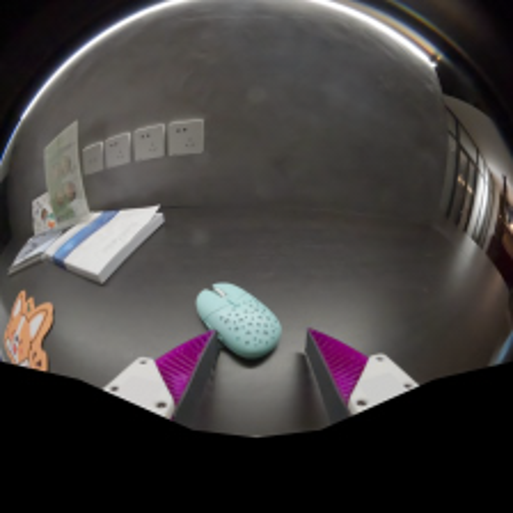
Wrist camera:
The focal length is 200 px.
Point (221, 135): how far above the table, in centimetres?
19.0 cm.
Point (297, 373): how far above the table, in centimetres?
0.0 cm.
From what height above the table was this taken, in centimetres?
18.6 cm.
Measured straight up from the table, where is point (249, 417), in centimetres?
0.0 cm.
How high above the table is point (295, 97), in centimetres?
30.7 cm.
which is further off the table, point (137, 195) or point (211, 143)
Point (211, 143).
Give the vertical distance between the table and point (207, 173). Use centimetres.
9.2 cm.
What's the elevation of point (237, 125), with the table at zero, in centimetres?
21.6 cm.
